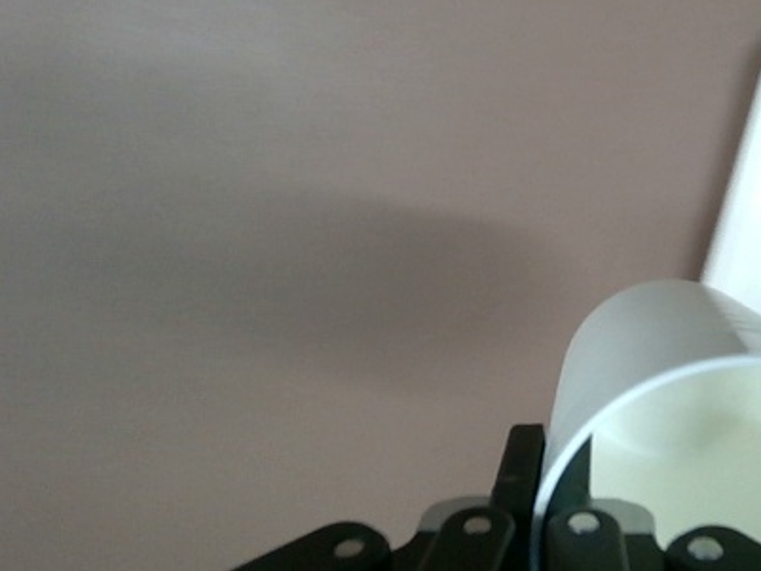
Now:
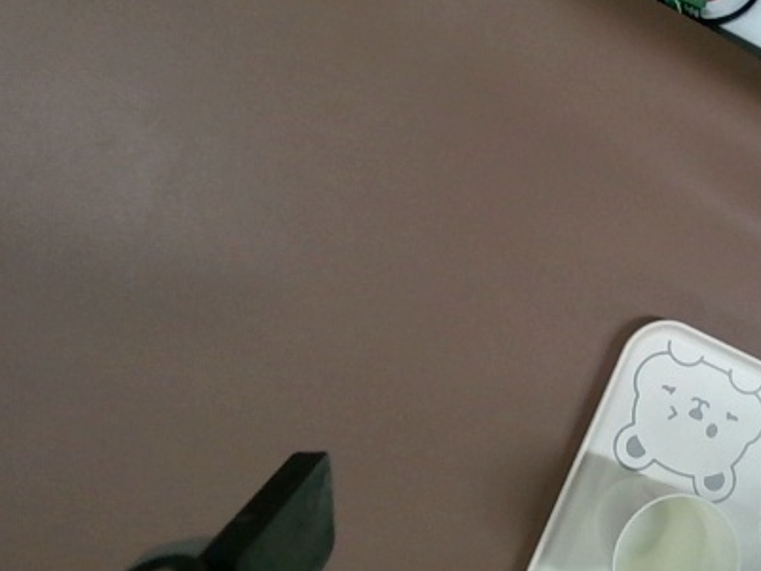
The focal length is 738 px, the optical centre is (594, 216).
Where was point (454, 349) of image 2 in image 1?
[510, 111]
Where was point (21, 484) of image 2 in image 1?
[2, 358]
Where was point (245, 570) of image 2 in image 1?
on the gripper
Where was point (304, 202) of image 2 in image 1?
out of view
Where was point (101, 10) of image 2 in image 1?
out of view
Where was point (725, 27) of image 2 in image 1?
out of view
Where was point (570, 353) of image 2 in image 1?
[684, 92]
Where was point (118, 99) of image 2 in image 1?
out of view
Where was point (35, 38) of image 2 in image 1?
out of view
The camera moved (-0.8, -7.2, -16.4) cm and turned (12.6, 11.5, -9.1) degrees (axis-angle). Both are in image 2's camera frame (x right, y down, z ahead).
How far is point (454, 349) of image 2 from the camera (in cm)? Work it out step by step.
Same point in image 1: (510, 111)
Lens distortion: small
Corrected for the turn = (510, 111) rotated by (-12.6, -11.5, 9.1) degrees = (361, 249)
Shift in y = 249 − 349 = -100 px
Pixels from centre = 249 − 216 = 33 px
Depth = (focal length × move down − pixels from centre × move ahead) / shift = (738 × (-7.2) − 33 × (-16.4)) / (-100) = (-5313.6 − (-541.2)) / (-100) = -4772.4 / (-100) = 47.7 cm
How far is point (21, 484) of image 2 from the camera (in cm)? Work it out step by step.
Same point in image 1: (2, 358)
Lens distortion: small
Corrected for the turn = (2, 358) rotated by (-12.6, -11.5, 9.1) degrees = (-383, 450)
Shift in x = -383 − 21 = -404 px
Pixels from centre = -383 − 594 = -977 px
Depth = (focal length × move right − pixels from centre × move ahead) / shift = (738 × (-0.8) − (-977) × (-16.4)) / (-404) = (-590.4 − 16022.8) / (-404) = -16613.2 / (-404) = 41.1 cm
